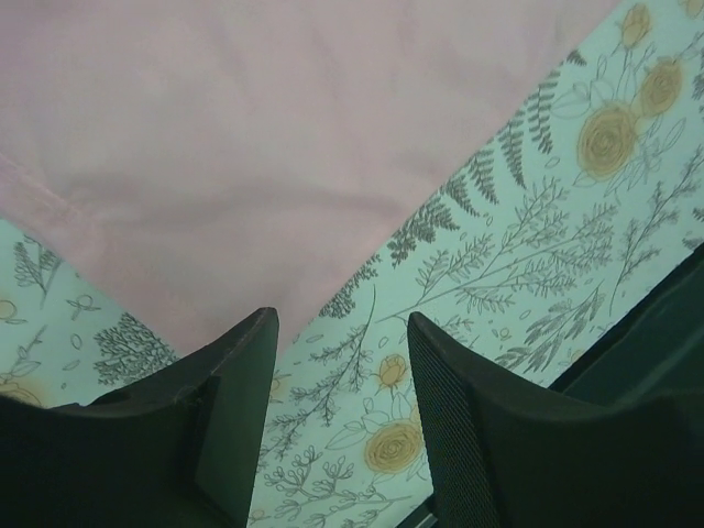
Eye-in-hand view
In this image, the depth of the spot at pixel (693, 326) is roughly 31.0 cm.
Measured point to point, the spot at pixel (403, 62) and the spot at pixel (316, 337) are 13.7 cm apart.
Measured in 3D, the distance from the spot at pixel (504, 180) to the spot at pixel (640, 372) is 19.8 cm.
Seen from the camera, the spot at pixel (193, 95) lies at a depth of 17.1 cm.
